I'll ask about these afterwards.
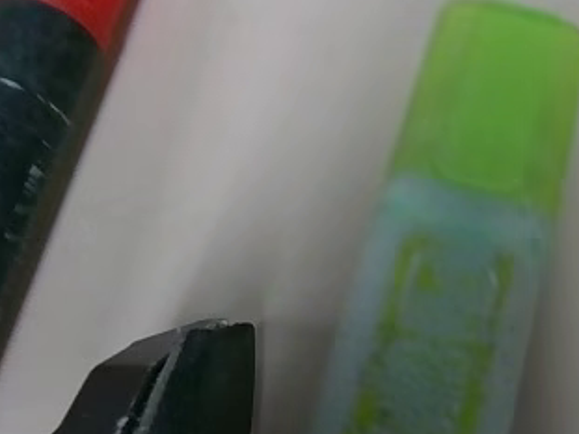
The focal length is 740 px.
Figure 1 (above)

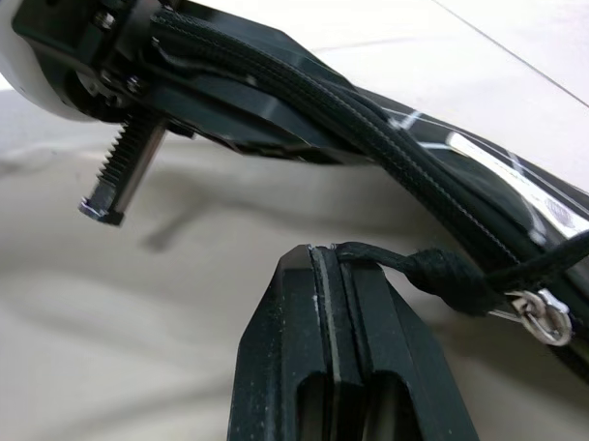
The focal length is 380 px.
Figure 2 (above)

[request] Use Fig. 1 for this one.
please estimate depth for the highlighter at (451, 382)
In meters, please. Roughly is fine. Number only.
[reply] 0.08
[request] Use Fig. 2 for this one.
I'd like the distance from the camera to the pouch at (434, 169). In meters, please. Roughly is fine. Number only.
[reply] 0.09
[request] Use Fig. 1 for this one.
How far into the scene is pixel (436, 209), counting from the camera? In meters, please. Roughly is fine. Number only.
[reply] 0.09
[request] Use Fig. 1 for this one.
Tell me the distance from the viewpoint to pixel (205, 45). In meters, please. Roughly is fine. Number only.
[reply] 0.12
